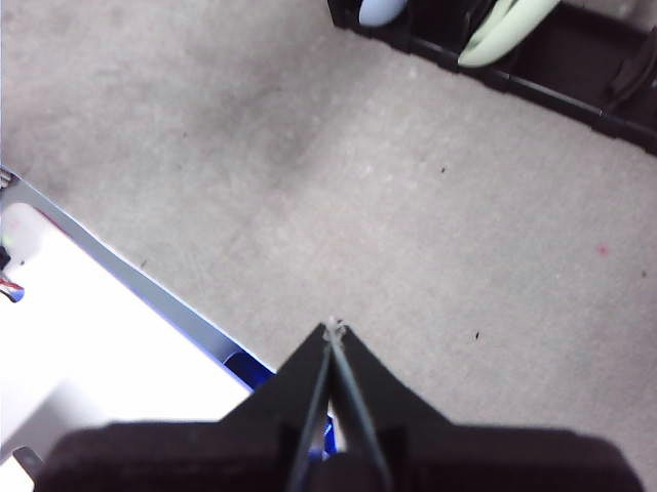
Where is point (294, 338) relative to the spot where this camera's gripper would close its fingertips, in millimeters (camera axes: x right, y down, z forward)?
(-41, 64, 308)

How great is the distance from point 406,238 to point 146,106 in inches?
14.34

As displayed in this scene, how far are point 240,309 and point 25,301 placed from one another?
0.25m

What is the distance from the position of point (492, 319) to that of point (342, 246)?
15.6cm

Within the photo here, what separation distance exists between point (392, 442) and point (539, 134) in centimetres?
45.6

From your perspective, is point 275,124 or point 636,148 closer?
point 636,148

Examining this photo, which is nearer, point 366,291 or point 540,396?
point 540,396

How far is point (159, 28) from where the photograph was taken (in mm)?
610

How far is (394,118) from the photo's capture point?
0.50m

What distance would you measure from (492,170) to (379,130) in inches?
4.91

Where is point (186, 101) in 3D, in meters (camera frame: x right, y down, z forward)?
(-0.182, -0.173, 0.561)

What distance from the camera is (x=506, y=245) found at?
0.43m

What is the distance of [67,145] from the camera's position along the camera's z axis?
0.58 meters

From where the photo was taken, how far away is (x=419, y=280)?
0.44 meters

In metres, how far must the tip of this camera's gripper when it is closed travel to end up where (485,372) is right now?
0.31

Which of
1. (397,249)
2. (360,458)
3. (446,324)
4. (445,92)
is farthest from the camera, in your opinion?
(445,92)

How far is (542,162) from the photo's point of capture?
0.45 metres

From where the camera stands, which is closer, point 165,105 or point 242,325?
point 242,325

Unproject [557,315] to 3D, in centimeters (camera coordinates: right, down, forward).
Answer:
(19.1, 6.1, 40.2)

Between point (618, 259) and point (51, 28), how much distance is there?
2.505ft

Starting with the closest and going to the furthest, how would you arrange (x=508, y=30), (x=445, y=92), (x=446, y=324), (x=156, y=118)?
(x=508, y=30)
(x=446, y=324)
(x=445, y=92)
(x=156, y=118)

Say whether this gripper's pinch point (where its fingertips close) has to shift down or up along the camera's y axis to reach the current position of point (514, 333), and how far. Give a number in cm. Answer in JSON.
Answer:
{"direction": "down", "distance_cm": 5.2}

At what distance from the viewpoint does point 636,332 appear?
0.39 m

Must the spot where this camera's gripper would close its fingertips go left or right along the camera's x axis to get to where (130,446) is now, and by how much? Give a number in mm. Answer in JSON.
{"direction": "left", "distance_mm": 24}

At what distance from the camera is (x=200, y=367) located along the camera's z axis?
1.483 feet

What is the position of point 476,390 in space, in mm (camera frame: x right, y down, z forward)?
(119, 124, 396)

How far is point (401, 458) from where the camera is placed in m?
0.06
